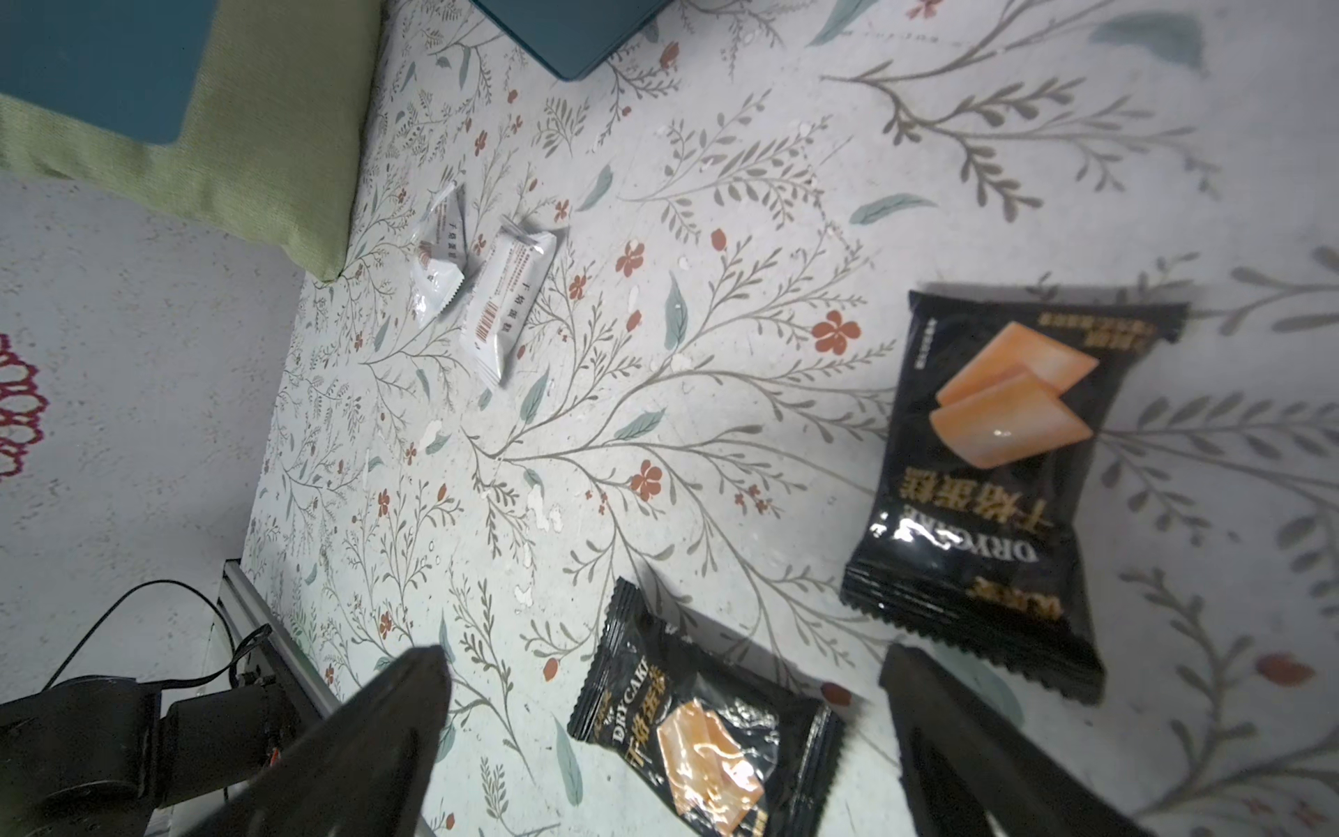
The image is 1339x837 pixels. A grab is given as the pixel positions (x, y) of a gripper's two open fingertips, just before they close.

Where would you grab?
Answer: [[851, 442], [1165, 521]]

